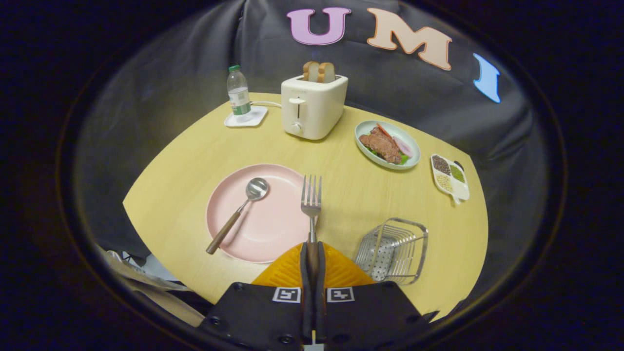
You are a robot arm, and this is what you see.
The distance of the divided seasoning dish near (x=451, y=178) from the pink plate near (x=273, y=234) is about fifty centimetres.
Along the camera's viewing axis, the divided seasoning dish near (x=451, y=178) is thirty-five centimetres out.
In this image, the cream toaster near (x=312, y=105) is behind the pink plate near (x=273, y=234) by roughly five centimetres.
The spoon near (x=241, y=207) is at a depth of twenty-seven centimetres.
